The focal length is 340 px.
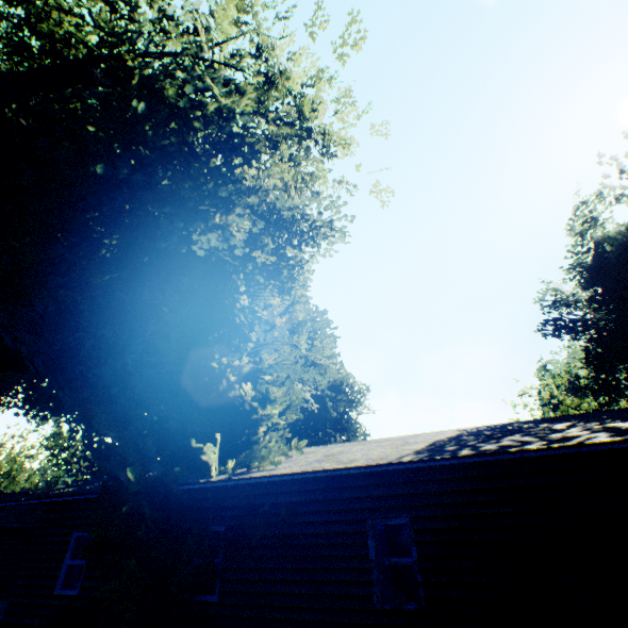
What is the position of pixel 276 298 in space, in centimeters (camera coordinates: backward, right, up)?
(-1392, -159, 62)

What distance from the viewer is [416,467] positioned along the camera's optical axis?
7.15 meters

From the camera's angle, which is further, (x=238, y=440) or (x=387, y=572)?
(x=387, y=572)

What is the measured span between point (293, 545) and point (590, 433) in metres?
7.03

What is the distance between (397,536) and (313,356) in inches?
441

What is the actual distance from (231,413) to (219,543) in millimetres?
4093

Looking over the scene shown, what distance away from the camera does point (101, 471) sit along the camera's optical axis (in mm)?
8992

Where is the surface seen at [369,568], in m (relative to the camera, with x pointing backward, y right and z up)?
(-7.44, 1.20, -5.60)

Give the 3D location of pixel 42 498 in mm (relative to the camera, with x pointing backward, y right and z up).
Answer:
(-10625, -8810, -5971)

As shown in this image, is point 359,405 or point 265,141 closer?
point 265,141

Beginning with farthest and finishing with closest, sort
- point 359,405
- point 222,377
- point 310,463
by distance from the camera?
1. point 359,405
2. point 222,377
3. point 310,463

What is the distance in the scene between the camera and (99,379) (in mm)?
10504

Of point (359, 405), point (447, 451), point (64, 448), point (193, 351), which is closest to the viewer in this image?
point (447, 451)

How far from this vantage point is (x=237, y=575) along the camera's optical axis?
27.5ft

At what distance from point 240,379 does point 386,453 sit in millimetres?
5891

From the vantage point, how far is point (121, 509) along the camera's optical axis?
29.5ft

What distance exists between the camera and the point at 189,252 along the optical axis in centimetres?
1126

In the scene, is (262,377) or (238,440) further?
(262,377)

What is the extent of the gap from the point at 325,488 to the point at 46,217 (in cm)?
1115

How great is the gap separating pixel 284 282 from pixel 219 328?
4.95m

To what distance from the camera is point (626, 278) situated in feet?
68.5

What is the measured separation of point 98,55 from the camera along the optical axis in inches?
279

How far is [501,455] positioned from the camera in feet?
21.7
